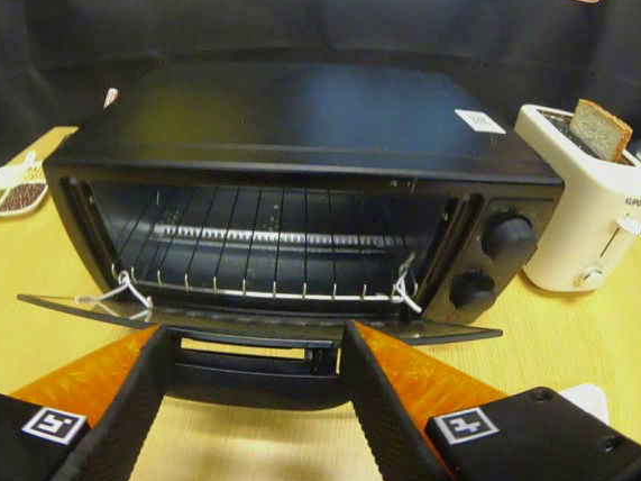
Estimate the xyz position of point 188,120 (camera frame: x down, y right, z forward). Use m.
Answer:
(-0.089, -0.087, 0.215)

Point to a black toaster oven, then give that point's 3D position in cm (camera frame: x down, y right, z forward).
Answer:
[312,144], at (-6.2, -0.4, 19.8)

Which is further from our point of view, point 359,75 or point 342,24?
point 342,24

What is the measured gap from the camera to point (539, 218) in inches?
8.40

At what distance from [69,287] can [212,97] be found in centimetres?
25.5

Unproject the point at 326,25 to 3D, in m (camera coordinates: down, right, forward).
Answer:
(-0.400, 0.023, 0.496)

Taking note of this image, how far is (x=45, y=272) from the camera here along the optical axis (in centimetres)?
30.1

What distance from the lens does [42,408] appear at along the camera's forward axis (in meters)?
0.063

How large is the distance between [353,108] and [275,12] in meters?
0.397

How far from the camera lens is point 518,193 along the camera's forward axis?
0.196 metres

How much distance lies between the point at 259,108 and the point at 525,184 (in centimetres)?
18.9

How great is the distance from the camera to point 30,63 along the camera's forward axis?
45.5 centimetres

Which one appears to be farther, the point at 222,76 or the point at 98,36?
the point at 98,36

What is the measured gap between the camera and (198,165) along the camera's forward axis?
17.5cm

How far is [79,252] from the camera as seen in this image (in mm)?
234

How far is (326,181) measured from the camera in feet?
0.608

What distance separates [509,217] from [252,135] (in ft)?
0.567

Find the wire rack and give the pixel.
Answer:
(256, 239)

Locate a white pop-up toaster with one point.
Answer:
(587,212)

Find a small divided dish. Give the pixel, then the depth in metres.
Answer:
[9,197], 0.345 metres

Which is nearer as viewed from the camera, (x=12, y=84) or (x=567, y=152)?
(x=567, y=152)
